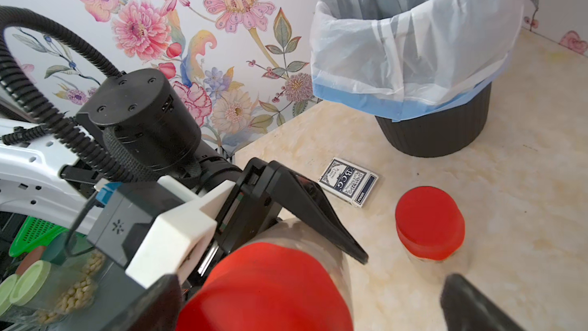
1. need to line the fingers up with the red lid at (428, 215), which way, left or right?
Measured against the claw, the red lid at (428, 215) lies right.
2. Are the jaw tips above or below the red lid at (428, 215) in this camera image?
The jaw tips appear below the red lid at (428, 215) in the camera image.
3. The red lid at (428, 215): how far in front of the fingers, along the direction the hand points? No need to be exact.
Looking down the gripper's axis, the fingertips are behind the red lid at (428, 215) by 6in.
